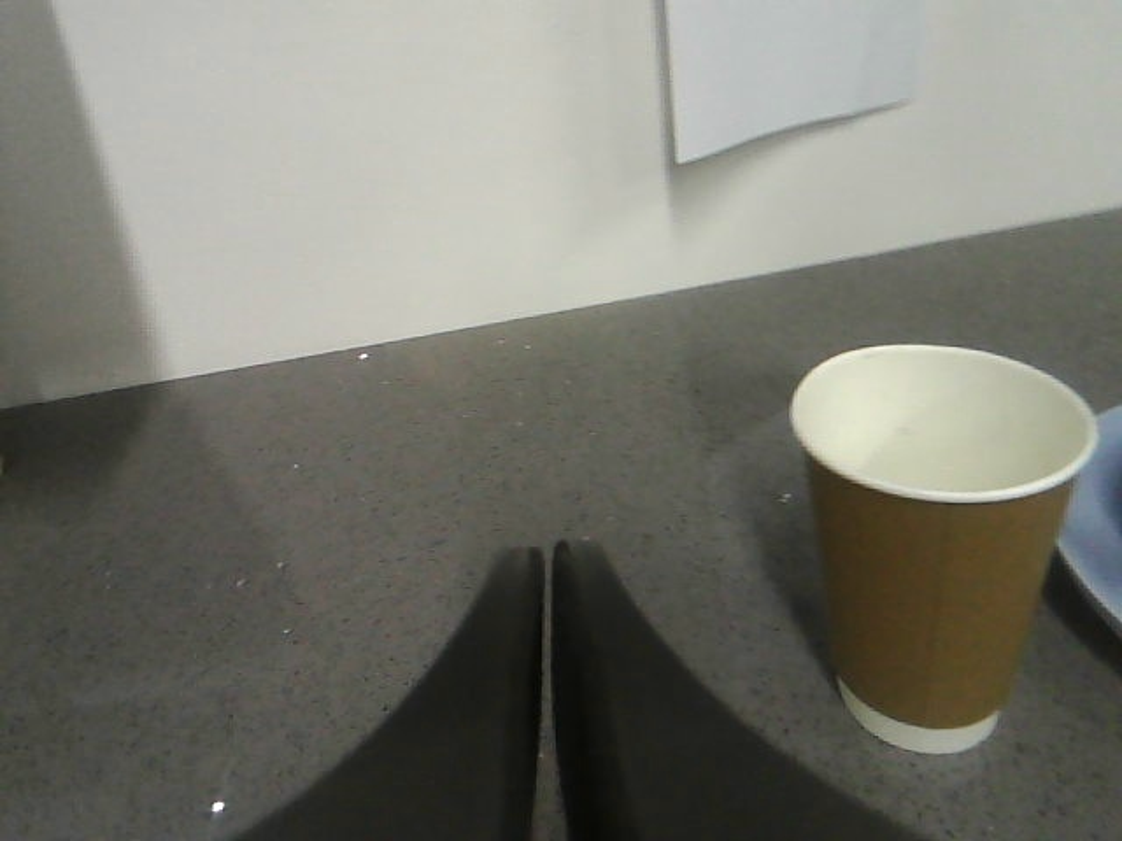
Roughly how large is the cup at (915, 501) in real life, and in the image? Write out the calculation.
Real span ≈ 14.2 cm
Endpoints: (845, 705), (968, 349)
Span in the image = √((968 - 845)² + (705 - 349)²) = 377 px
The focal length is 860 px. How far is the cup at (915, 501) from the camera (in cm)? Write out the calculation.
Distance = focal length · real span / span in the image = 860 · 14.2 / 377 = 32.4 cm
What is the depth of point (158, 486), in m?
0.541
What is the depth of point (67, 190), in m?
0.581
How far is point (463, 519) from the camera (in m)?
0.471
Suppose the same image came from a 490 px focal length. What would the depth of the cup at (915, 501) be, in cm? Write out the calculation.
Distance = focal length · real span / span in the image = 490 · 14.2 / 377 = 18.5 cm
